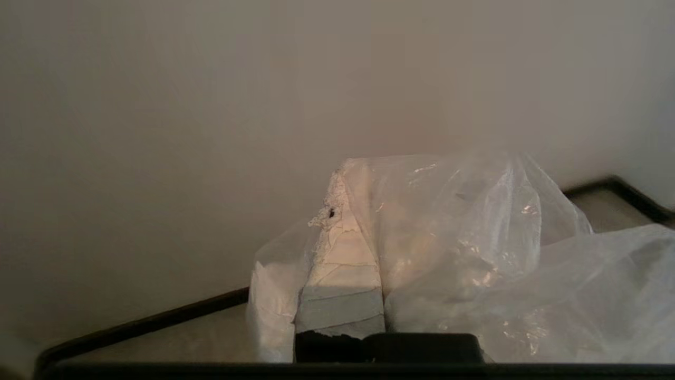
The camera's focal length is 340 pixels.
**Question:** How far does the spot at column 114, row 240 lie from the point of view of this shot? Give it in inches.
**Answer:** Somewhere near 25.5 inches.

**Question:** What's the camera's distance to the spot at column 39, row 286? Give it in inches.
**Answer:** Looks like 26.4 inches.

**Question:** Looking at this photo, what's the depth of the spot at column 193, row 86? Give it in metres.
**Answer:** That's 0.464 metres.

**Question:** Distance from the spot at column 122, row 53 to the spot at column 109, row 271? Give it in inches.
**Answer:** I'd say 18.3 inches.

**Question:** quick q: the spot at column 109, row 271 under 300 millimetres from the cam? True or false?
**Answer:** False

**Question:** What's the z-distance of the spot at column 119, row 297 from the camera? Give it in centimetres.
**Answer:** The camera is 73.9 centimetres from the spot at column 119, row 297.

